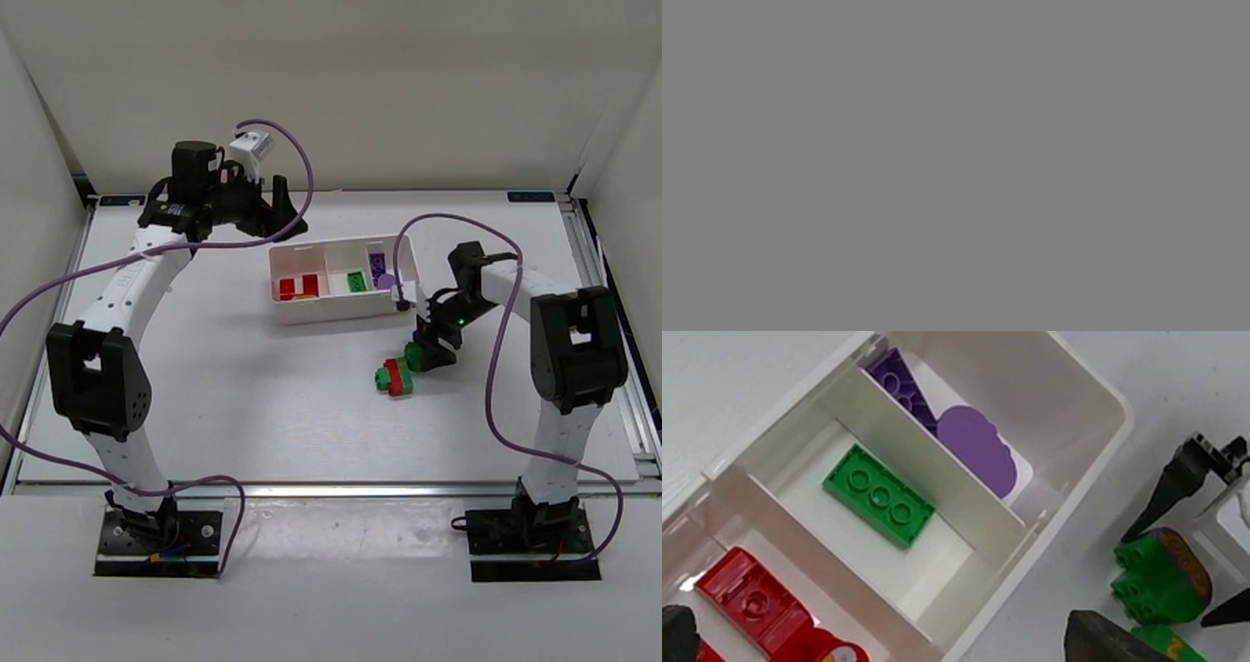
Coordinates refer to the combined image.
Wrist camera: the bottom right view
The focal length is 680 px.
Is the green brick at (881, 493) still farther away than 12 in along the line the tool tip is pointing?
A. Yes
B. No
B
